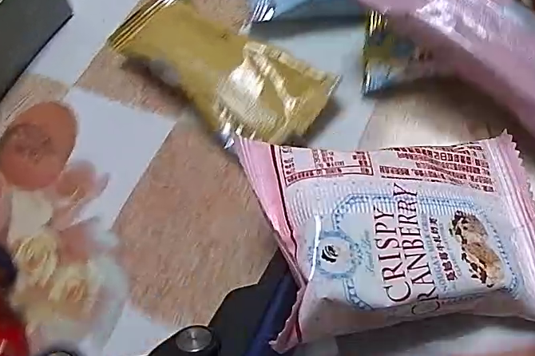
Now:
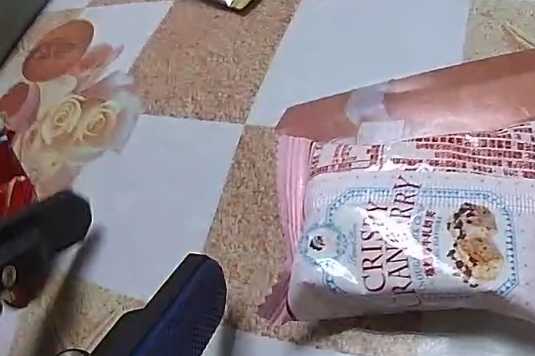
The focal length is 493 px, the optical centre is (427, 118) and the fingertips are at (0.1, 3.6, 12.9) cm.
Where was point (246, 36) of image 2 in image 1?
[264, 225]
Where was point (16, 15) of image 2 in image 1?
out of view
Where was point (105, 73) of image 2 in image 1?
[86, 214]
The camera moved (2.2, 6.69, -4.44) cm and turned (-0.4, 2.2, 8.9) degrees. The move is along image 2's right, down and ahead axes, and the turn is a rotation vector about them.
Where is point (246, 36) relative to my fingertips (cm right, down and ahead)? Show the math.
Match in image 1: (264, 225)
Lens distortion: noticeable, but triangulation still works here
Corrected for the turn = (264, 225) rotated by (0.4, -2.2, -8.9) degrees = (262, 248)
Shift in y = 248 - 36 = 212 px
Pixels from centre = 248 - 118 = 130 px
Depth = (focal length * move down - pixels from centre * move ahead) / shift = (493 * 6.69 - 130 * (-4.44)) / 212 = (3298.17 - (-577.2)) / 212 = 3875.37 / 212 = 18.3 cm
Right of the camera ~ -7.1 cm
Down from the camera ~ -3.2 cm
From the fingertips = (right, down, depth) - fingertips = (-7.1, -3.2, 18.3) - (0.1, 3.6, 12.9) = (-7.2, -6.8, 5.4) cm
Between the fingers? no
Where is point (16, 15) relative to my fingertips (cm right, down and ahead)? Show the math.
Match in image 1: out of view, so can't triangulate
Depth ~ 19.3 cm
Right of the camera ~ -22.3 cm
Down from the camera ~ -5.6 cm
From the fingertips = (right, down, depth) - fingertips = (-22.3, -5.6, 19.3) - (0.1, 3.6, 12.9) = (-22.4, -9.2, 6.4) cm
Between the fingers? no
